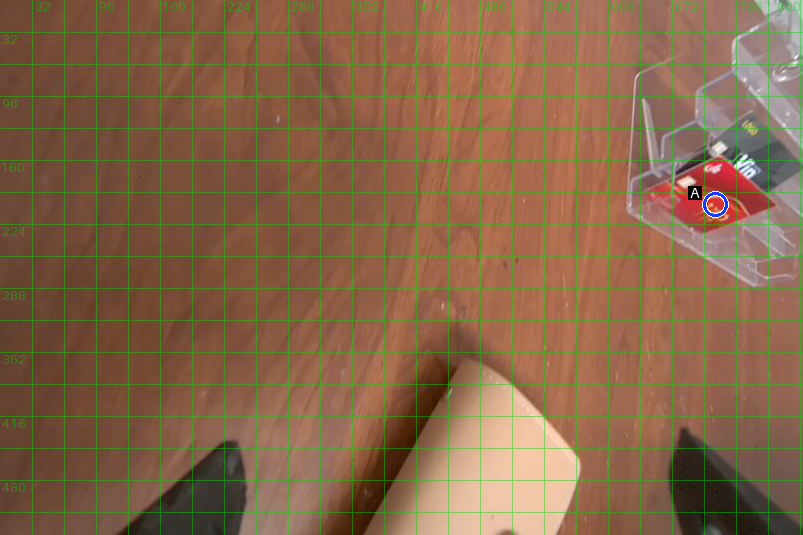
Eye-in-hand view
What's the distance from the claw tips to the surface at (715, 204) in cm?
28.4 cm
